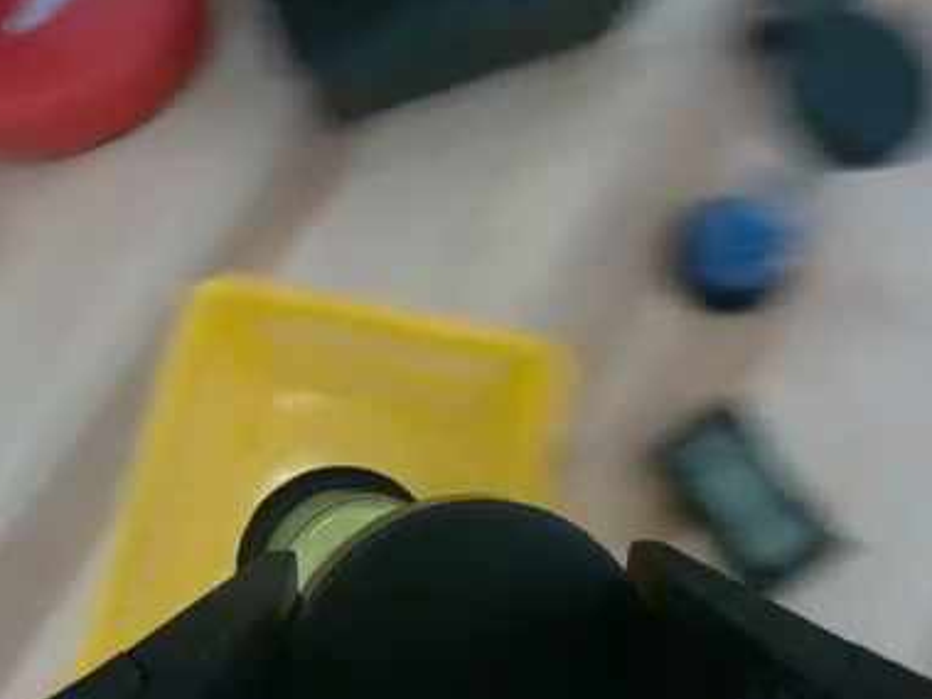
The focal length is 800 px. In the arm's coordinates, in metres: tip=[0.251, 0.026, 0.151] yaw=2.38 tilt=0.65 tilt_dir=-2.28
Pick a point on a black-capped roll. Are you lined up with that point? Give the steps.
Black-capped roll: pixel (453, 668)
Spot straight below the gripper: (469, 579)
Gap right in the picture ≈ -0.002 m
Gap up in the picture ≈ -0.012 m
Picture right, in the arm's axes = (cos(yaw), sin(yaw)) = (cos(2.38), sin(2.38)) = (-0.724, 0.690)
Picture up, in the arm's axes = (-sin(yaw), cos(yaw)) = (-0.690, -0.724)
Move = gap right × picture right + gap up × picture up = -0.002 × (-0.724, 0.690) + (-0.012) × (-0.690, -0.724) = (0.010, 0.007) m
Target = tip + move = (0.251, 0.026) + (0.010, 0.007) = (0.261, 0.033) m
Distance to move = √(0.010² + 0.007²) = 0.012 m
Lined up (within 0.02 m)? 0.012 < 0.02, so yes
